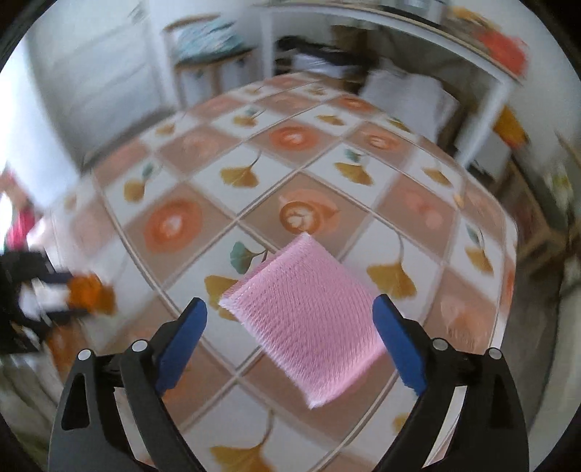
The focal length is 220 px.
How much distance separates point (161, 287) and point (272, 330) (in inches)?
4.29

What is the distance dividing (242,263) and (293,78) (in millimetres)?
513

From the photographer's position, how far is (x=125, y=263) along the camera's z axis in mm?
181

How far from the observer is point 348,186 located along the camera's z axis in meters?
0.25

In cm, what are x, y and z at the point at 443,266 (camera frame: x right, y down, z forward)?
(16.3, 2.8, 19.3)

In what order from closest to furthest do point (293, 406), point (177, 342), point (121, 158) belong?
point (177, 342) → point (293, 406) → point (121, 158)

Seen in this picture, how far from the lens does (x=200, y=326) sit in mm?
99

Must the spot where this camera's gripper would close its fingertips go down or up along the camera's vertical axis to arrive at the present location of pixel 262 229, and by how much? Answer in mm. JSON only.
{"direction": "up", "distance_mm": 46}

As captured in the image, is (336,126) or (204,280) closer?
(204,280)

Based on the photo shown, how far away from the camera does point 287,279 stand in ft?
0.52

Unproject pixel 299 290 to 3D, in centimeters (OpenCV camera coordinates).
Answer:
(0.7, 3.5, 15.2)

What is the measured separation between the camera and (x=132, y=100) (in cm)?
111.2

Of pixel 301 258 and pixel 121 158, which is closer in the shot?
pixel 301 258

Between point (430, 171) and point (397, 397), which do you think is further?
point (430, 171)

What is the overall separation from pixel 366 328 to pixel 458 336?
11.8 cm

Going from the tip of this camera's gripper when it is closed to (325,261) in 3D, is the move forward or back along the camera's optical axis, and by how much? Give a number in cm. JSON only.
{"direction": "forward", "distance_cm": 3.7}

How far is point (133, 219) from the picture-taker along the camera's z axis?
21.0cm

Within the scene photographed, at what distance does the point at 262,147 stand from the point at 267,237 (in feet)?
0.47

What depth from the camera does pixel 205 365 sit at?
14.1 cm

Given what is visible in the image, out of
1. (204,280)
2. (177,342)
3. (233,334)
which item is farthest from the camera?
(204,280)

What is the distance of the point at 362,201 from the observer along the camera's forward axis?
0.23m

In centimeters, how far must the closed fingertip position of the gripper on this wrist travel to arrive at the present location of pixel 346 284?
4.8

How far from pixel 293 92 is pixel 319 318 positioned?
44.6 cm

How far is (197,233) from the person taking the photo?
204 millimetres

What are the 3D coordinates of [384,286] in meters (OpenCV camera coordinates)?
(0.084, 0.041, 0.182)

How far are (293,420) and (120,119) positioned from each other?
1.93 meters

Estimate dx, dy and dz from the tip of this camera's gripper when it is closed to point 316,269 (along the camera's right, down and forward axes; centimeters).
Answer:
(1.9, -1.5, 3.2)
